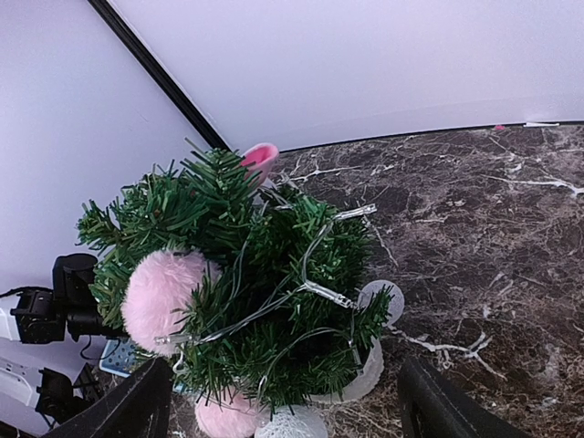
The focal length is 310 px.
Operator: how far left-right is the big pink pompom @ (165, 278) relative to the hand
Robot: Left 57 mm.
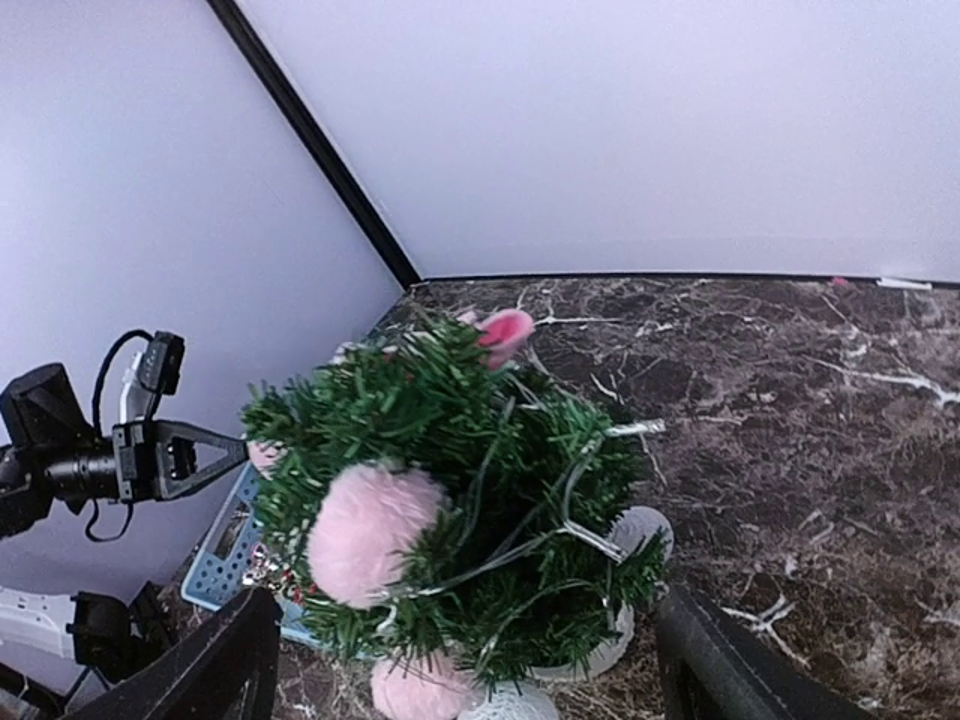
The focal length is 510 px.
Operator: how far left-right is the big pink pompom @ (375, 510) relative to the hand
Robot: Left 32 mm.
